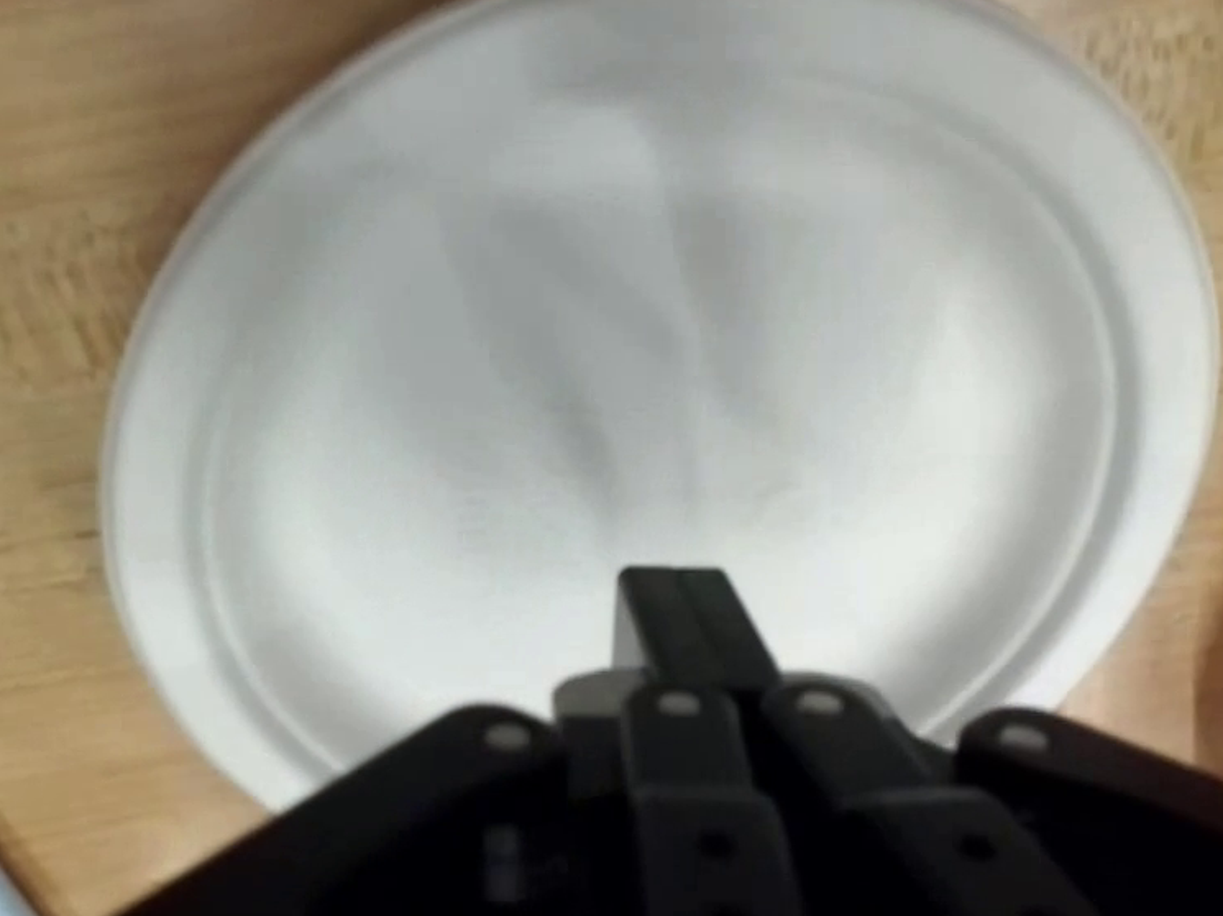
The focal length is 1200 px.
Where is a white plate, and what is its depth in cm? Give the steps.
Pixel: (693, 276)
Edge pixels: (112, 414), (1212, 295)
Span in pixels = √((1212 − 112)² + (414 − 295)²) = 1106 px
Real span ≈ 15.1 cm
Distance from the camera = focal length × real span ÷ span in pixels = 1200 × 15.1 ÷ 1106 = 16.4 cm
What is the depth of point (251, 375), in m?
0.166
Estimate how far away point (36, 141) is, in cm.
15.2
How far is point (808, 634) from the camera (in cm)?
20.2
